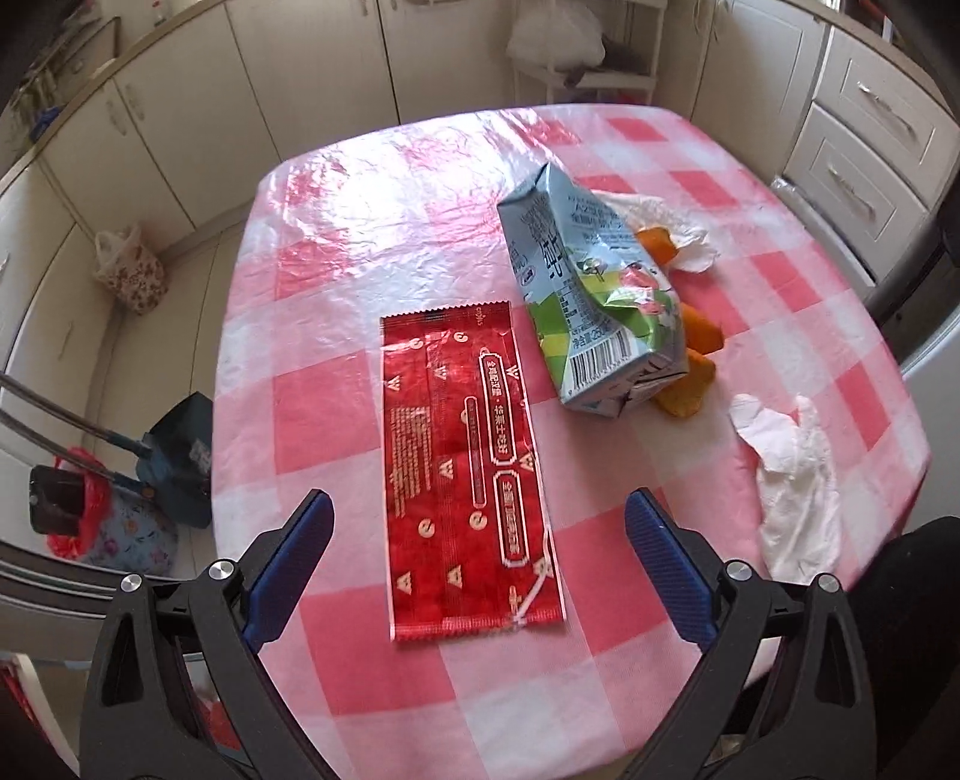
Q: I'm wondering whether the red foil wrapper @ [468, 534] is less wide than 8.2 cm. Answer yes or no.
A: yes
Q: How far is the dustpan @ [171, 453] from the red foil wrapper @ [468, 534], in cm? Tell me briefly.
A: The estimated distance from the red foil wrapper @ [468, 534] to the dustpan @ [171, 453] is 72.8 cm.
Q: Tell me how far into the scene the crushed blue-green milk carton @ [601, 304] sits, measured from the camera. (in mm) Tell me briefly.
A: The estimated depth of the crushed blue-green milk carton @ [601, 304] from the camera is 134 mm.
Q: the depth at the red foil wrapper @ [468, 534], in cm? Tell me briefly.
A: In this image, the depth of the red foil wrapper @ [468, 534] is roughly 14.0 cm.
